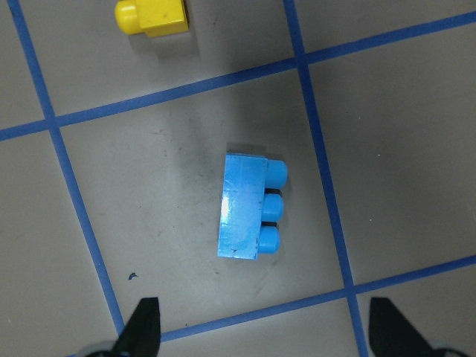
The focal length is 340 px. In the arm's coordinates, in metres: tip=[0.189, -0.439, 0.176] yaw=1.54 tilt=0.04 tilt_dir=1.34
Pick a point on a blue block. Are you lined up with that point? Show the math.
Blue block: at (250, 174)
Where the gripper would land: (248, 223)
Gap right in the picture ≈ 0.003 m
Gap up in the picture ≈ 0.045 m
Picture right, in the arm's axes = (cos(yaw), sin(yaw)) = (cos(1.54), sin(1.54)) = (0.031, 1.000)
Picture up, in the arm's axes = (-sin(yaw), cos(yaw)) = (-1.000, 0.031)
Move = gap right × picture right + gap up × picture up = 0.003 × (0.031, 1.000) + 0.045 × (-1.000, 0.031) = (-0.045, 0.004) m
Target = tip + move = (0.189, -0.439) + (-0.045, 0.004) = (0.144, -0.435) m
Length of the move = √((-0.045)² + 0.004²) = 0.045 m
Lined up (within 0.02 m)? 0.045 ≥ 0.02, so no
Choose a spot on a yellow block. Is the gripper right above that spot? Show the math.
Yellow block: at (156, 18)
Where the gripper would land: (248, 223)
Gap right in the picture ≈ -0.072 m
Gap up in the picture ≈ 0.175 m
Picture right, in the arm's axes = (cos(yaw), sin(yaw)) = (cos(1.54), sin(1.54)) = (0.031, 1.000)
Picture up, in the arm's axes = (-sin(yaw), cos(yaw)) = (-1.000, 0.031)
Move = gap right × picture right + gap up × picture up = -0.072 × (0.031, 1.000) + 0.175 × (-1.000, 0.031) = (-0.177, -0.067) m
Target = tip + move = (0.189, -0.439) + (-0.177, -0.067) = (0.012, -0.506) m
Length of the move = √((-0.177)² + (-0.067)²) = 0.189 m
Lined up (within 0.02 m)? 0.189 ≥ 0.02, so no
